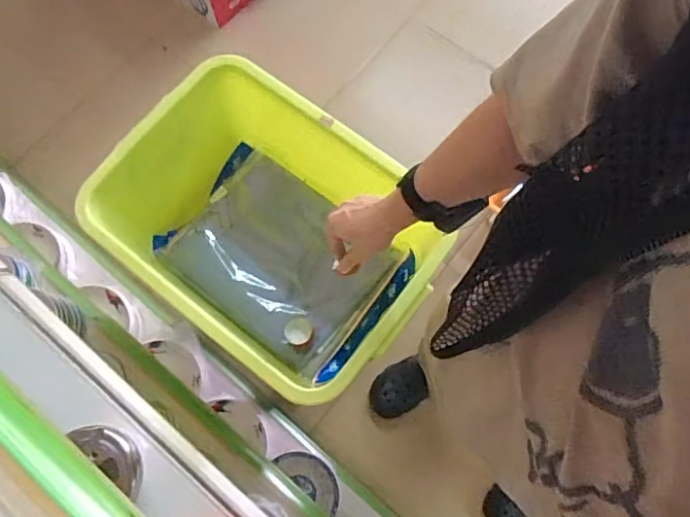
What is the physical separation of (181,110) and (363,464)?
1.005 m

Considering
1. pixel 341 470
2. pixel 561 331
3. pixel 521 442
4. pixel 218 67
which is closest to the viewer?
pixel 561 331

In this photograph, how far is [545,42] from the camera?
38.9cm

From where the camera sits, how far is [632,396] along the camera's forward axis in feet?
1.073

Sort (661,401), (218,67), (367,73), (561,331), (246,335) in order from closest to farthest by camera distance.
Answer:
(661,401), (561,331), (218,67), (246,335), (367,73)

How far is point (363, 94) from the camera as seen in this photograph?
1.702 m

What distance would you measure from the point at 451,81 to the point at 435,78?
0.054 m

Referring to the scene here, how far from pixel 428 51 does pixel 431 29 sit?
0.074 metres

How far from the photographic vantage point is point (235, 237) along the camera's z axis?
1.024 m

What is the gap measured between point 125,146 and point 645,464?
0.788m

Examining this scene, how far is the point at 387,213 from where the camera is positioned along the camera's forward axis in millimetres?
641

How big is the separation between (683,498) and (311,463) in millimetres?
992

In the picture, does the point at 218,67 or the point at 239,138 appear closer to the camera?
the point at 218,67

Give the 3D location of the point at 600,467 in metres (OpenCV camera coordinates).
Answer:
(0.168, 0.138, 0.357)

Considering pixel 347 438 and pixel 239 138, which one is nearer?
pixel 239 138

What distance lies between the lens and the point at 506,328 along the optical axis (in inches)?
17.39

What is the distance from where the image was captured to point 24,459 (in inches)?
16.31

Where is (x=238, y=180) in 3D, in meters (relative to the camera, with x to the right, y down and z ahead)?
(-0.210, -0.155, 1.072)

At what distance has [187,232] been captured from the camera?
3.350 feet

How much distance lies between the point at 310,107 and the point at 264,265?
0.307 metres

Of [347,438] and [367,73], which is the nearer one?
[347,438]

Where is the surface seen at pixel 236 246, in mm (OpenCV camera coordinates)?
(-203, -23, 1018)

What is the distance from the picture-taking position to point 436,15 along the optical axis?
5.854 feet
